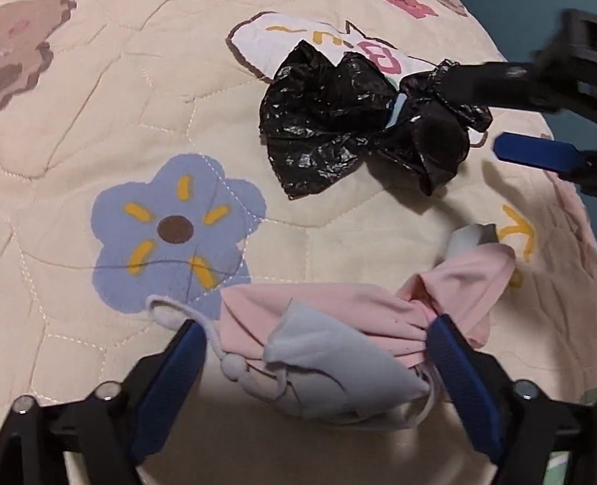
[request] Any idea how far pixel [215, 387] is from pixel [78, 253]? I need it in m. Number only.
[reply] 0.08
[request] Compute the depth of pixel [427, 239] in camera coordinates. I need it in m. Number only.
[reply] 0.16
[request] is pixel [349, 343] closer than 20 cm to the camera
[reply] yes
